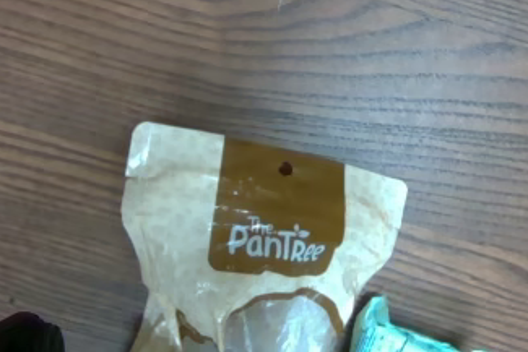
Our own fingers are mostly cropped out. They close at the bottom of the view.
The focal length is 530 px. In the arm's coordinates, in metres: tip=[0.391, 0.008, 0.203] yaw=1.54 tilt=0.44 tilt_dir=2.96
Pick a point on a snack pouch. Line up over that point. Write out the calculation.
Snack pouch: pixel (262, 223)
Going straight down, the gripper lands at: (279, 223)
Error right in the image ≈ -0.008 m
Error up in the image ≈ 0.000 m
Image right, in the arm's axes = (cos(yaw), sin(yaw)) = (cos(1.54), sin(1.54)) = (0.031, 1.000)
Image up, in the arm's axes = (-sin(yaw), cos(yaw)) = (-1.000, 0.031)
Move = error right × image right + error up × image up = -0.008 × (0.031, 1.000) + 0.000 × (-1.000, 0.031) = (0.000, -0.008) m
Target = tip + move = (0.391, 0.008) + (0.000, -0.008) = (0.391, 0.000) m
Length of the move = √(0.000² + (-0.008)²) = 0.008 m
Lined up to begin with (within 0.02 m)? 0.008 < 0.02, so yes
